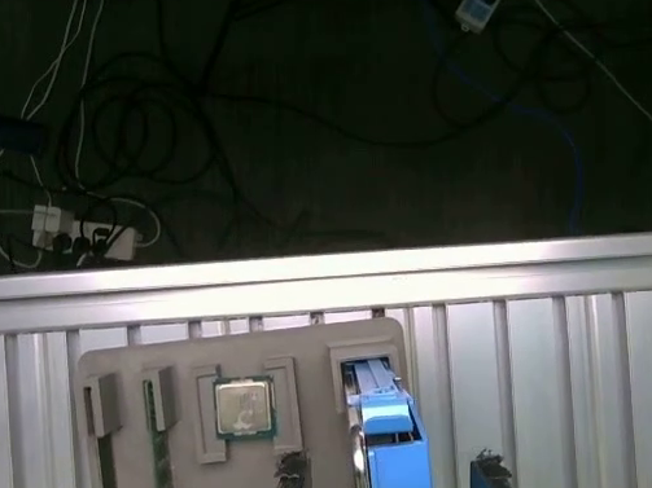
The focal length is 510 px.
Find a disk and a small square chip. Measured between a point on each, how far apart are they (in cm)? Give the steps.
Disk: at (397, 445), depth ≈ 17.4 cm
Small square chip: at (244, 408), depth ≈ 30.9 cm
Difference in the image plane ≈ 8.2 cm
Depth difference = 30.9 - 17.4 = 13.5 cm
Total distance = √(difference in the image plane² + depth difference²) = √(8.2² + 13.5²) = 15.8 cm
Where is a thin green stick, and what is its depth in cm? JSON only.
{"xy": [163, 458], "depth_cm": 30.9}
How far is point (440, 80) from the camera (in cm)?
111.8
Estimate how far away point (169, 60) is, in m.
1.114
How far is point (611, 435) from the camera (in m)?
0.331
